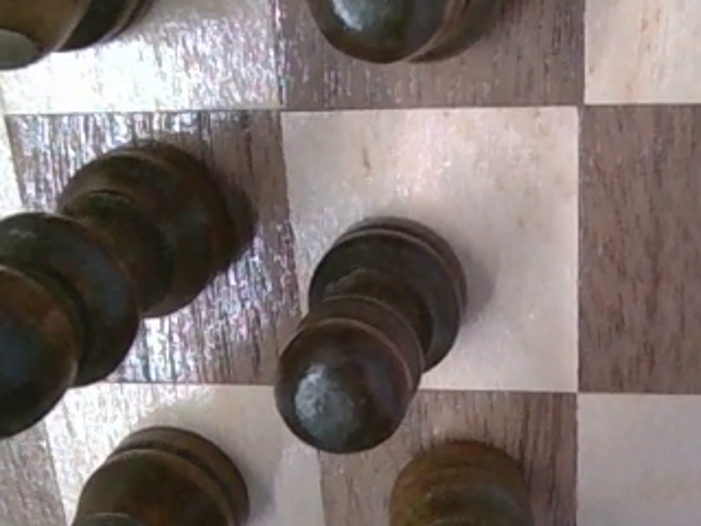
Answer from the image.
Q: Is distance camera to point <522, 349> smaller than 0.05 metres?
A: no
Q: Which is nearer to the camera, would you say: point <9, 325> or point <99, 487>?
A: Of point <99, 487> and point <9, 325>, the one nearer the lens is point <9, 325>.
Q: I want to know how far point <209, 145> is from the camera.
A: Seen from the camera, point <209, 145> lies at a depth of 0.099 metres.
Q: How far back from the lens is point <33, 507>?
A: The distance between the lens and point <33, 507> is 0.121 metres.
Q: Quick one: depth of point <178, 432>?
A: The distance from the camera to point <178, 432> is 0.111 metres.
Q: What's the distance to point <244, 402> from the camera position?
A: Point <244, 402> has a depth from the camera of 0.108 metres.
